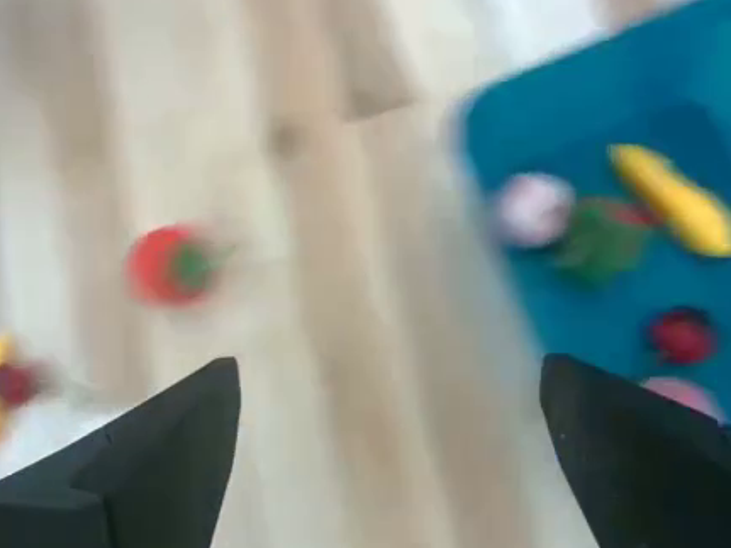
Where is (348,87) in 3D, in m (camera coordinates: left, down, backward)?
(0.009, -0.097, -0.288)

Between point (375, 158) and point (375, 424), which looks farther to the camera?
point (375, 158)

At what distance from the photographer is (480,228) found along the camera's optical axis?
0.864 ft

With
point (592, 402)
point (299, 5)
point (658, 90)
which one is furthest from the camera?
point (299, 5)

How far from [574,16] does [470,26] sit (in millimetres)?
49

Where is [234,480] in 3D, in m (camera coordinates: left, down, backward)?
(0.065, 0.102, -0.266)

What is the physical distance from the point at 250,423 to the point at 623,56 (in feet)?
0.74

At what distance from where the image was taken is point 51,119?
32.2 centimetres

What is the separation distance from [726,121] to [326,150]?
181 mm

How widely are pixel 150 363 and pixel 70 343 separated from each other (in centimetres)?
5.2

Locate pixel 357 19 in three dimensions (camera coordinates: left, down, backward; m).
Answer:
(0.005, -0.135, -0.293)

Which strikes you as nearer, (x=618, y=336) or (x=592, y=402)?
(x=592, y=402)

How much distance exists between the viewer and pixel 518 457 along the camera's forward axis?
244 millimetres

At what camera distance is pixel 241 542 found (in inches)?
10.25

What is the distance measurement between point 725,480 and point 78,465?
74 millimetres

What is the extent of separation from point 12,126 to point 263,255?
190mm

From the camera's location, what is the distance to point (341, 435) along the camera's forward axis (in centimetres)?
26.0

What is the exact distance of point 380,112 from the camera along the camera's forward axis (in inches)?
11.11

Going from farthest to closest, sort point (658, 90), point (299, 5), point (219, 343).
point (299, 5)
point (219, 343)
point (658, 90)

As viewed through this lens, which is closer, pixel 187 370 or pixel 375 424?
pixel 375 424

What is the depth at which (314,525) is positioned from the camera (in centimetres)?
25.5

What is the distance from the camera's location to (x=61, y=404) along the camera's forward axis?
291 mm

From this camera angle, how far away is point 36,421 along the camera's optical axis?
0.29 metres
